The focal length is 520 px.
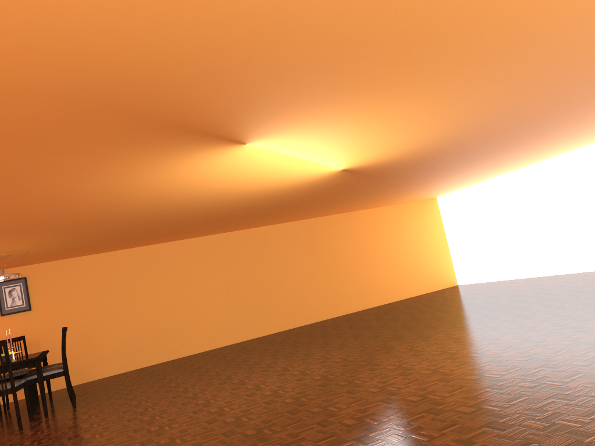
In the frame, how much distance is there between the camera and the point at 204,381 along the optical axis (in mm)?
4988

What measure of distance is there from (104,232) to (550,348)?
4459mm

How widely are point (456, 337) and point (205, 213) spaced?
119 inches

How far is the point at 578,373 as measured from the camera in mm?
2699

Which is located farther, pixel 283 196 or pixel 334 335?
pixel 334 335

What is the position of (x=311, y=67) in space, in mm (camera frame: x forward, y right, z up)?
(2338, 62, 705)

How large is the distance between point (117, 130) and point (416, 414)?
2.08 m

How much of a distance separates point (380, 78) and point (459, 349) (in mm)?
2288

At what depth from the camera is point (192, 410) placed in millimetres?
3826

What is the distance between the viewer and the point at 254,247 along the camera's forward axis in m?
8.31

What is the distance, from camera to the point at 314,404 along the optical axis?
3.23 m

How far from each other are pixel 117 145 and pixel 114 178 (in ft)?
2.39

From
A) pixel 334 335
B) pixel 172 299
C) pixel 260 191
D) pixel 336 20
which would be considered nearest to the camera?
pixel 336 20

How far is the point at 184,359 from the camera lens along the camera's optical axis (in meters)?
7.20

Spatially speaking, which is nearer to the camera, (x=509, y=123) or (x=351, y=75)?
(x=351, y=75)

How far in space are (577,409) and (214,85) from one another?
6.94 feet

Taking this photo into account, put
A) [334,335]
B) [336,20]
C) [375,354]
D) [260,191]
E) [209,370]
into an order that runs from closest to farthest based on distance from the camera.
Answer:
[336,20], [375,354], [260,191], [209,370], [334,335]

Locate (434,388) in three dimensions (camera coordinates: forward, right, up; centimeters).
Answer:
(300, 80, -97)

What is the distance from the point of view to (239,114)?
275 cm

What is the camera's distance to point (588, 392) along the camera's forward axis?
93.9 inches

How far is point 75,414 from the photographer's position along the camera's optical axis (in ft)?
15.5

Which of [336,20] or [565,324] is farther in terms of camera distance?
[565,324]

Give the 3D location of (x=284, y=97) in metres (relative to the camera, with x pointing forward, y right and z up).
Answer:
(2.65, -0.07, 0.65)
